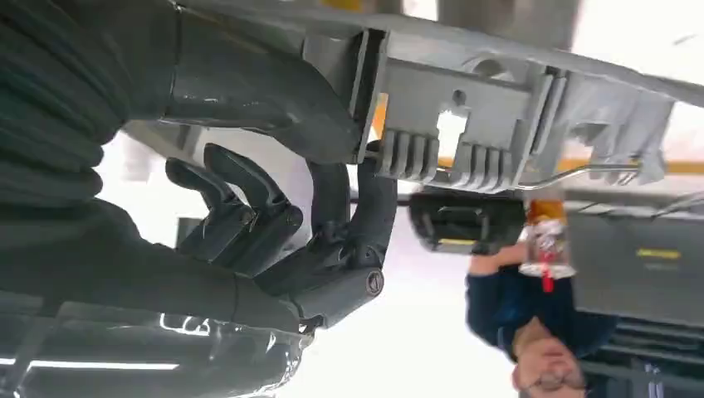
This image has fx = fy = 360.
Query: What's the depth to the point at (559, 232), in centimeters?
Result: Approx. 66.2 cm
